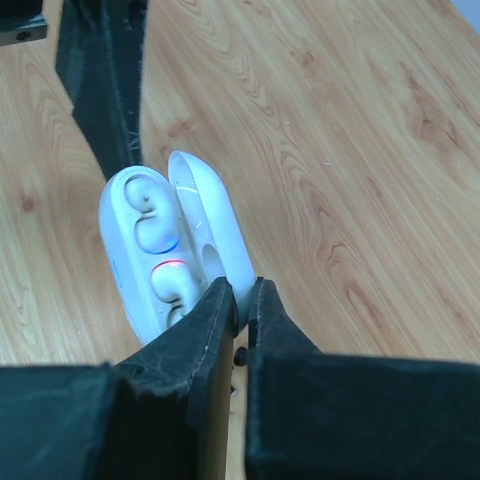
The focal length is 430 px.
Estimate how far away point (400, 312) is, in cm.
41.0
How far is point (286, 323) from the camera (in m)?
0.100
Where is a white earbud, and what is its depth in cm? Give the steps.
Position in the image: (157, 234)
Opposite edges: (144, 176), (163, 252)
Size in pixels = √((163 − 144)² + (252 − 176)²) = 78 px
True size ≈ 2.7 cm
Depth = focal length × true size / size in pixels = 430 × 2.7 / 78 = 14.9 cm
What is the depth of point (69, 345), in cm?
36.6
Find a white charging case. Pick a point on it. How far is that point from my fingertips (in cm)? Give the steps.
Where the fingertips would meet: pixel (237, 289), depth ≈ 14.9 cm
White charging case: pixel (210, 249), depth ≈ 14.0 cm
Forward = object depth − fingertip depth = 14.0 − 14.9 = -0.9 cm
Right of the fingertips ≈ -0.8 cm
Down from the fingertips ≈ -1.4 cm
Total distance = √(forward² + right² + down²) = √((-0.9)² + (-0.8)² + (-1.4)²) = 1.8 cm
